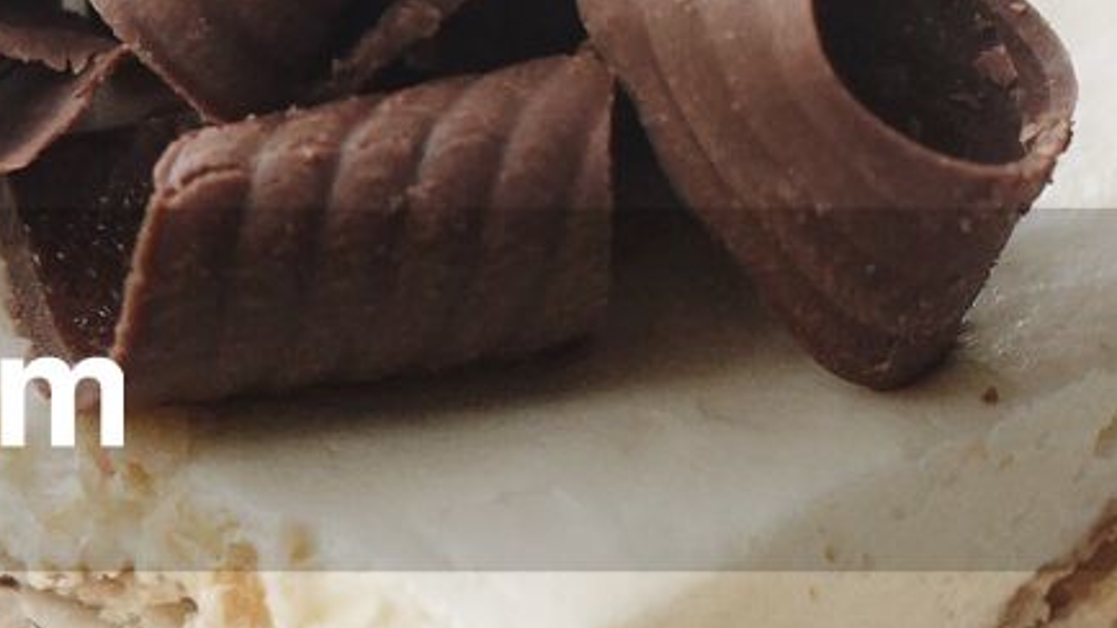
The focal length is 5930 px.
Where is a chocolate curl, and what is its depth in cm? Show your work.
Pixel: (328, 243)
Edge pixels: (19, 286), (611, 196)
Size in the image = sqrt((611 - 19)^2 + (286 - 196)^2) = 599 px
Physical size: about 2.6 cm
Distance = focal length * physical size / size in the image = 5930 * 2.6 / 599 = 25.7 cm
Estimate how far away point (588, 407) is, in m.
0.265
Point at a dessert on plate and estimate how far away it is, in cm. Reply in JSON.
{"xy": [492, 304], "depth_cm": 26.3}
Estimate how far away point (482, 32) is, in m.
0.269
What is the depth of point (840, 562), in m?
0.262
